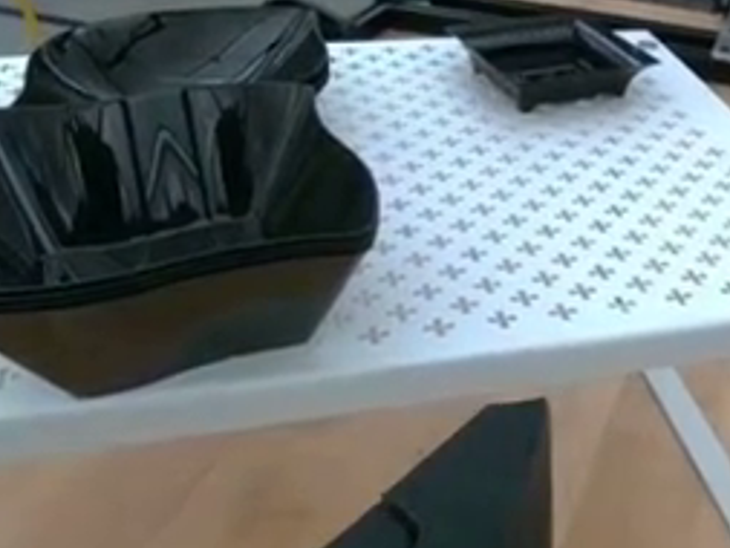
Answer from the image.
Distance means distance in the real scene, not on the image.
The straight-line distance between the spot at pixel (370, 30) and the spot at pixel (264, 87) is 55.7 centimeters.
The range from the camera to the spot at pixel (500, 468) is 8.1 centimeters.
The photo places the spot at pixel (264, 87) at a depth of 25.3 centimeters.
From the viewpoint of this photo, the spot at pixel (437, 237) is 26.4 centimeters away.
